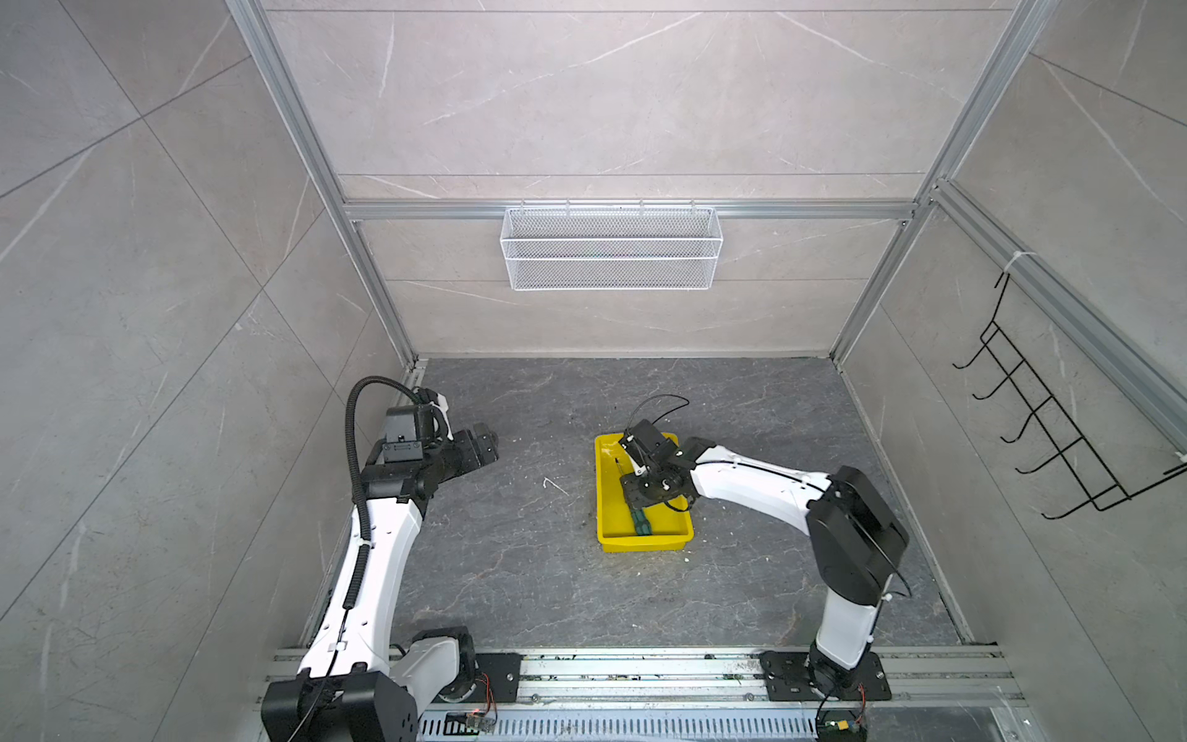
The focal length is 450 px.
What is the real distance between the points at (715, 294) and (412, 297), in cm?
75.6
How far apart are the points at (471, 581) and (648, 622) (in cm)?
33.8
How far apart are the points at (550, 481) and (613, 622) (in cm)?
31.6
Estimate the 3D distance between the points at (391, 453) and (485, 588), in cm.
39.0
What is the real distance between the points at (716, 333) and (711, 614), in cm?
69.8
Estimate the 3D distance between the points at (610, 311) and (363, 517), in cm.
80.4
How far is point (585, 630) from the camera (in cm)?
79.9
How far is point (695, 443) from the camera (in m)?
0.679
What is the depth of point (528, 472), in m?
1.007
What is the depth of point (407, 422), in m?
0.584
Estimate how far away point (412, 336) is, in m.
1.231
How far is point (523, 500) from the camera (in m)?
0.962
